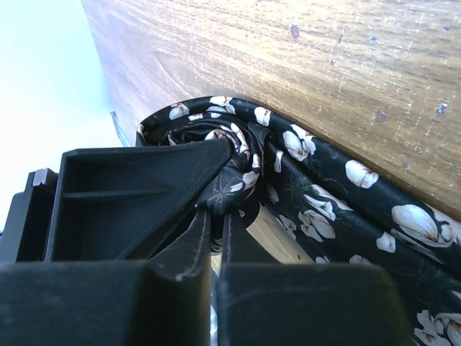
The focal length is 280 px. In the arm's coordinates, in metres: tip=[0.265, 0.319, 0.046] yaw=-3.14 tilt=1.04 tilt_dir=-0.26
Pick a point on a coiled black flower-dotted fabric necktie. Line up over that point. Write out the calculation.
Coiled black flower-dotted fabric necktie: at (344, 214)
Spot straight below the gripper: (220, 211)
Gap right in the image ≈ 0.052 m
Gap up in the image ≈ 0.028 m
Image right, in the arm's axes = (cos(yaw), sin(yaw)) = (cos(-3.14), sin(-3.14)) = (-1.000, -0.002)
Image up, in the arm's axes = (-sin(yaw), cos(yaw)) = (0.002, -1.000)
Move = gap right × image right + gap up × image up = 0.052 × (-1.000, -0.002) + 0.028 × (0.002, -1.000) = (-0.052, -0.028) m
Target = tip + move = (0.265, 0.319) + (-0.052, -0.028) = (0.213, 0.291) m
Length of the move = √((-0.052)² + (-0.028)²) = 0.059 m
Already lined up (within 0.02 m)? 0.059 ≥ 0.02, so no
